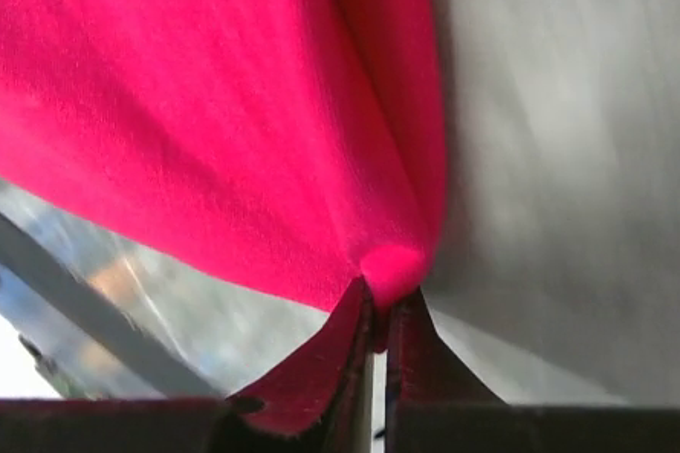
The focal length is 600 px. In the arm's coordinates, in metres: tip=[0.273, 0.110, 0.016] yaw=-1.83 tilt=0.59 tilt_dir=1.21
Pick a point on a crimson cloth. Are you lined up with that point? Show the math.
Crimson cloth: pixel (179, 43)
Where the gripper would land: (400, 274)
Offset right in the picture ≈ -0.055 m
Offset up in the picture ≈ 0.051 m
Picture right, in the arm's axes = (cos(yaw), sin(yaw)) = (cos(-1.83), sin(-1.83)) = (-0.256, -0.967)
Picture up, in the arm's axes = (-sin(yaw), cos(yaw)) = (0.967, -0.256)
Move = offset right × picture right + offset up × picture up = -0.055 × (-0.256, -0.967) + 0.051 × (0.967, -0.256) = (0.063, 0.040) m
Goal = tip + move = (0.273, 0.110) + (0.063, 0.040) = (0.336, 0.150) m
Distance to move = √(0.063² + 0.040²) = 0.075 m
Lined up (within 0.02 m)? 0.075 ≥ 0.02, so no
